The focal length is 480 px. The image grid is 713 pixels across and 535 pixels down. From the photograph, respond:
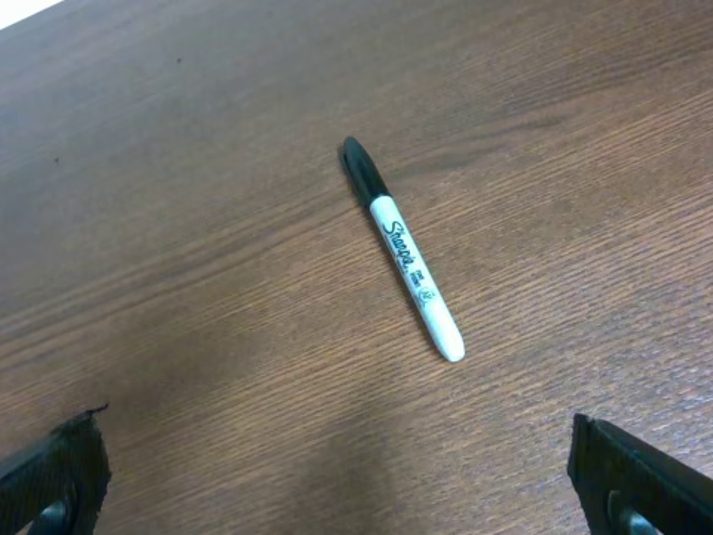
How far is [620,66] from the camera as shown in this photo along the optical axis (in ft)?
0.850

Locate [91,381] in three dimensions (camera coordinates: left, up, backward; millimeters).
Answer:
(129, -55, -230)

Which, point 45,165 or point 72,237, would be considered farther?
point 45,165

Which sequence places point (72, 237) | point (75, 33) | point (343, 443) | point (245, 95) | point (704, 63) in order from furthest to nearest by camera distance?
point (75, 33) → point (245, 95) → point (72, 237) → point (704, 63) → point (343, 443)

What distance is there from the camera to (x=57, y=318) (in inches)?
10.08

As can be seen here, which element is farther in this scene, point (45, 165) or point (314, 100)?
point (45, 165)

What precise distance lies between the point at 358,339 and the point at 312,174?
10.4 cm

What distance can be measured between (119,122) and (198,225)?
135mm

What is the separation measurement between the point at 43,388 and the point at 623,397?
0.259m

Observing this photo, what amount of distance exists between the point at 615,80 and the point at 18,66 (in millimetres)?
483

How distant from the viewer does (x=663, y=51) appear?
25.8 centimetres

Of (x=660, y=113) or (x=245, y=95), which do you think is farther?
(x=245, y=95)

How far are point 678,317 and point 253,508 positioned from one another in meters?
0.178

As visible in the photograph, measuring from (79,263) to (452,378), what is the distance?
0.721 ft

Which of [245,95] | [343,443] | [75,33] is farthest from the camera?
[75,33]

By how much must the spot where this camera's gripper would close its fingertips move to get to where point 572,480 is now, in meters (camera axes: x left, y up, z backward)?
(-0.046, -0.008, -0.002)

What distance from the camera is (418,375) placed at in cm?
19.6

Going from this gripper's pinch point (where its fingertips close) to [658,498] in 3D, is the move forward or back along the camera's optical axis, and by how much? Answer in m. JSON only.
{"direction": "back", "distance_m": 0.023}

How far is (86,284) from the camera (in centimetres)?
26.4

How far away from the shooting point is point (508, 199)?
0.757 ft

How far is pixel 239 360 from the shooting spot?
21.8cm

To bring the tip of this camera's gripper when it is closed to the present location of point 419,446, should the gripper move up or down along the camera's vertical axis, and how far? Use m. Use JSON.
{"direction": "down", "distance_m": 0.033}

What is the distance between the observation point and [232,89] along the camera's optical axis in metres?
0.329

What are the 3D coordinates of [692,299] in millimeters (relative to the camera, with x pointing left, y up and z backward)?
(-130, -12, -188)

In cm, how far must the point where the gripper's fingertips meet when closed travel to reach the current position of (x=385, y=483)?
9.5

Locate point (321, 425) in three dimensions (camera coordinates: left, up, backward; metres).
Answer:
(0.014, -0.064, -0.194)

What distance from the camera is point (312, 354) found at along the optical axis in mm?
211
